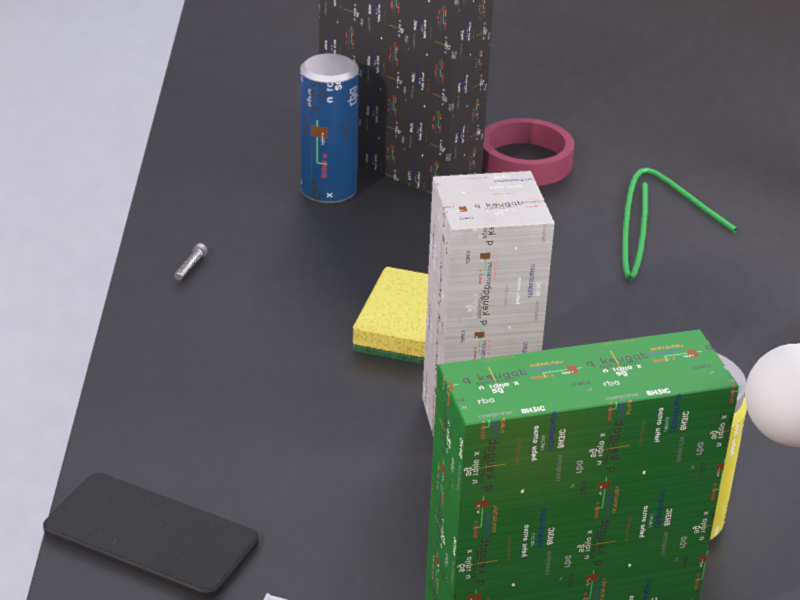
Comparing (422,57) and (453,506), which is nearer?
(453,506)

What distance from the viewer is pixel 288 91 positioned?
1680 millimetres

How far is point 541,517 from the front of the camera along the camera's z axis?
37.71 inches

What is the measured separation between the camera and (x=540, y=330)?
1145mm

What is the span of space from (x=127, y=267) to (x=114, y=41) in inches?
86.42

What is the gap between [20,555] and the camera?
2.17 metres

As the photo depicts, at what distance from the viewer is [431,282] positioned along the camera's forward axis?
1177mm

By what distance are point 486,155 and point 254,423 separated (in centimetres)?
44.1

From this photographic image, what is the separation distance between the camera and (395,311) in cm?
131.0

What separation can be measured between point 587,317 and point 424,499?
275 mm

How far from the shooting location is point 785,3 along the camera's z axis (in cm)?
190.4

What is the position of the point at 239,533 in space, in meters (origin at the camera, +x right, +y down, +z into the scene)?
(-0.113, 0.164, 1.112)

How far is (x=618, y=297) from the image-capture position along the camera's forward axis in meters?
1.38

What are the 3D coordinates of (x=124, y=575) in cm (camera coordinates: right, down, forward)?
(-18.9, 18.9, 108.7)

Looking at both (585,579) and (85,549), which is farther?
(85,549)

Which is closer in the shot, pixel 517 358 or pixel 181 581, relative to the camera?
pixel 517 358

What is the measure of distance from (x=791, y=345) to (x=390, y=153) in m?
0.66
